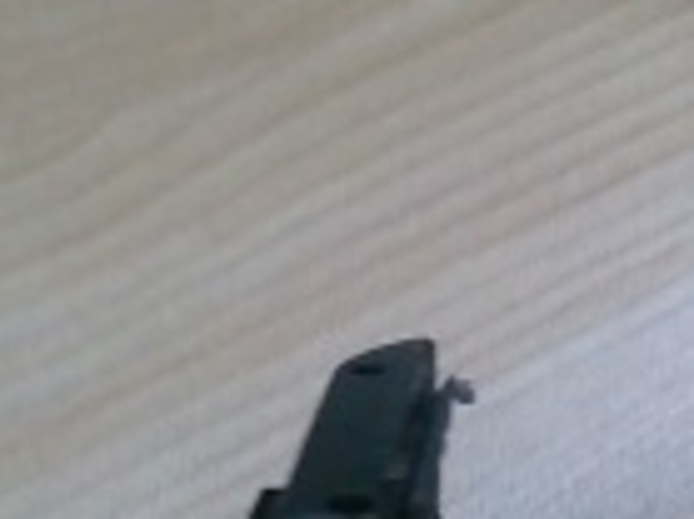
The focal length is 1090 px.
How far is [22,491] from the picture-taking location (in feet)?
0.46

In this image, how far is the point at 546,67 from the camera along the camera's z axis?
18.0 centimetres

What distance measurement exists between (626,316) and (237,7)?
9.3 cm

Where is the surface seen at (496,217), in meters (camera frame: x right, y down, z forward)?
(0.022, -0.006, 0.160)

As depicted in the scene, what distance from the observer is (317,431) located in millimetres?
86

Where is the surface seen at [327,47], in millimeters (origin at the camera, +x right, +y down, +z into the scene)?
(-3, -35, 189)

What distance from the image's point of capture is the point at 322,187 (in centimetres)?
16.8

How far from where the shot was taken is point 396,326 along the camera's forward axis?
14.9 centimetres

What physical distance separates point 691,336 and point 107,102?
10.1 cm

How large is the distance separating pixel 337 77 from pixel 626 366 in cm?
7.3

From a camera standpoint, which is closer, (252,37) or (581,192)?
(581,192)

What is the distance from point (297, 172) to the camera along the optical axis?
17.1cm

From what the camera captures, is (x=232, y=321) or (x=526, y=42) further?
(x=526, y=42)

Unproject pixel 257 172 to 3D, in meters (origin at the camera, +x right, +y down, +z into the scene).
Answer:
(-0.013, -0.013, 0.172)

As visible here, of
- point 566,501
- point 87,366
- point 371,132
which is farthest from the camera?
point 371,132

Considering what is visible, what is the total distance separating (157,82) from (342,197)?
4.2 cm

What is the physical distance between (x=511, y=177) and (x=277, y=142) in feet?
0.12

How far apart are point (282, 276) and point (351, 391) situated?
6.6 centimetres

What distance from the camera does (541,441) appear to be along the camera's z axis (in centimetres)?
13.5

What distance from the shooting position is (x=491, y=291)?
15.1 centimetres

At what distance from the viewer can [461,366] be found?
0.472 ft

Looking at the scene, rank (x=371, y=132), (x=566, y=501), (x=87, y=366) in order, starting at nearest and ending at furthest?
(x=566, y=501)
(x=87, y=366)
(x=371, y=132)

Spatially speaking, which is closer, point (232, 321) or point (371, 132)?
point (232, 321)
